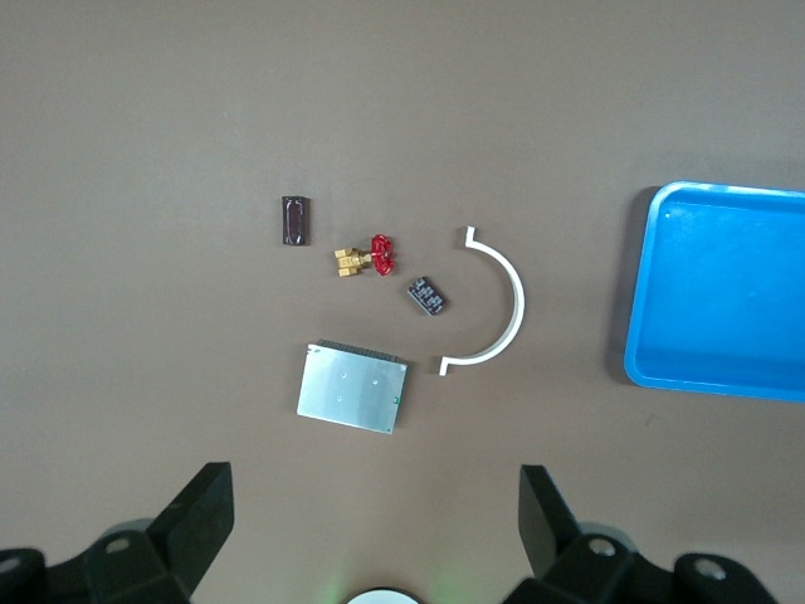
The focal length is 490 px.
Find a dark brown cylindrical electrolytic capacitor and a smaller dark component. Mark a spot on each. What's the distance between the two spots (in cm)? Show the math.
Dark brown cylindrical electrolytic capacitor: at (297, 222), depth ≈ 62.9 cm
Smaller dark component: at (428, 297), depth ≈ 62.8 cm
Offset in the image plane ≈ 19.5 cm
Depth offset = 62.9 - 62.8 = 0.1 cm
Distance = sqrt(offset in the image plane^2 + depth offset^2) = sqrt(19.5^2 + 0.1^2) = 19.5 cm
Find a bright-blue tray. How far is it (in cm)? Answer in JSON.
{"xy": [647, 290], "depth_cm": 63.9}
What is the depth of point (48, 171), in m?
0.643
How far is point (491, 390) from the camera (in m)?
0.671
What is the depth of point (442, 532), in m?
0.706
